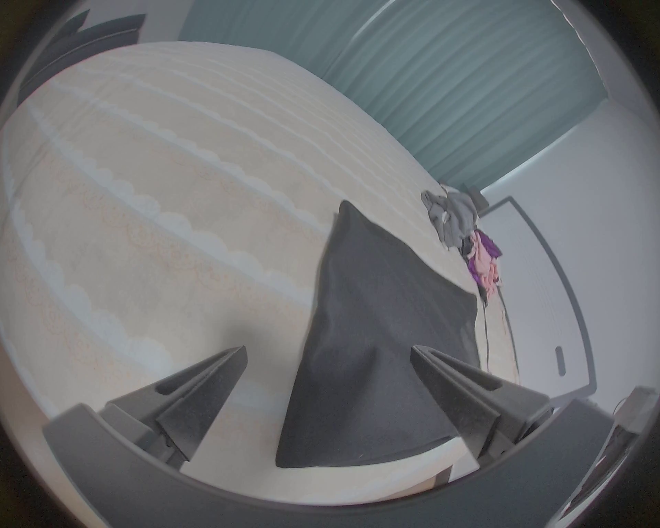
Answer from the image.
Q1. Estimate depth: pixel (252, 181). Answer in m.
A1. Around 0.151 meters.

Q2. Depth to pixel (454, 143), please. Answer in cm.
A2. Depth: 110.9 centimeters.

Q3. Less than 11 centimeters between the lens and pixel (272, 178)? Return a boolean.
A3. false

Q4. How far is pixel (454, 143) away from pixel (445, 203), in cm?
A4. ~123.7 centimeters

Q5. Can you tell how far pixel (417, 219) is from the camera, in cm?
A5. Its depth is about 36.9 centimeters.

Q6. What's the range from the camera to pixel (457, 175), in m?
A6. Close to 1.327 meters.

